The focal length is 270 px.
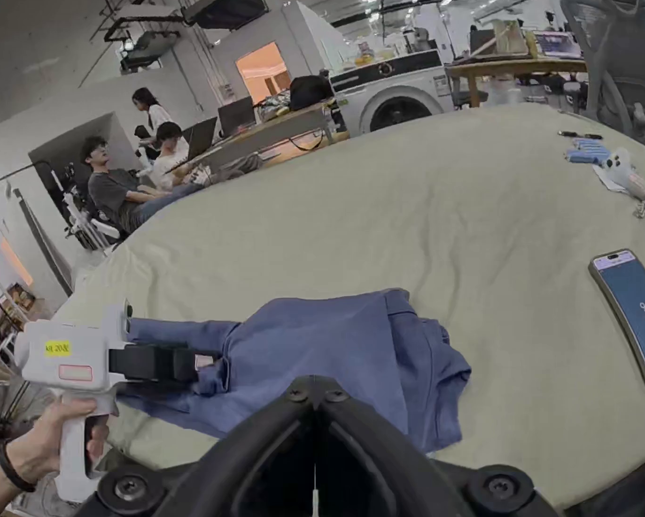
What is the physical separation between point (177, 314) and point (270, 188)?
19.95 inches

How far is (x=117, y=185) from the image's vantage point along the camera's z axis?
4.652 ft

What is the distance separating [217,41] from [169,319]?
7130 mm

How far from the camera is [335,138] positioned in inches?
57.11

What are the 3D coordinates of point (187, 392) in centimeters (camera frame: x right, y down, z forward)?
(-14.4, 14.3, 23.9)

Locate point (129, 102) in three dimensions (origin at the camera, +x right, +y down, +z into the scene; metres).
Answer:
(-3.787, -3.128, 3.781)

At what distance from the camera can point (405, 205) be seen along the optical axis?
1.373ft

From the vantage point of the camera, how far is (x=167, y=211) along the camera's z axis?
1.256m

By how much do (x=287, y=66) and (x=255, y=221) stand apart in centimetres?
621.5

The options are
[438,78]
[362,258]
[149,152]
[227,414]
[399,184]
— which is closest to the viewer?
[227,414]

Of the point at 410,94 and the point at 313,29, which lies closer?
the point at 410,94

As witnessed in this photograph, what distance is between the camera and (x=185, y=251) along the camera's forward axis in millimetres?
613

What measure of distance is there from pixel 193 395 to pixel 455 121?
1.005m

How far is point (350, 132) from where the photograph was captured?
1.349 meters

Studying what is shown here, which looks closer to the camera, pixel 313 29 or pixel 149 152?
pixel 149 152

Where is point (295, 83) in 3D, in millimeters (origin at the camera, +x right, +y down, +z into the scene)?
(-136, -933, 1230)

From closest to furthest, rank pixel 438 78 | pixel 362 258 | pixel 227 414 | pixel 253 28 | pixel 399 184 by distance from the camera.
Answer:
pixel 227 414 → pixel 362 258 → pixel 399 184 → pixel 438 78 → pixel 253 28

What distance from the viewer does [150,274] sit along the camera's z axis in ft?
1.932

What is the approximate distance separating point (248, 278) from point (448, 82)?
135.3 centimetres

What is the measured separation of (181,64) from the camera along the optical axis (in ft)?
14.972

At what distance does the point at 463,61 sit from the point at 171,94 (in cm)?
613.0

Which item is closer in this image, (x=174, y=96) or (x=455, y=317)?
(x=455, y=317)

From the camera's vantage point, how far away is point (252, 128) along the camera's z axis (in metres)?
1.261
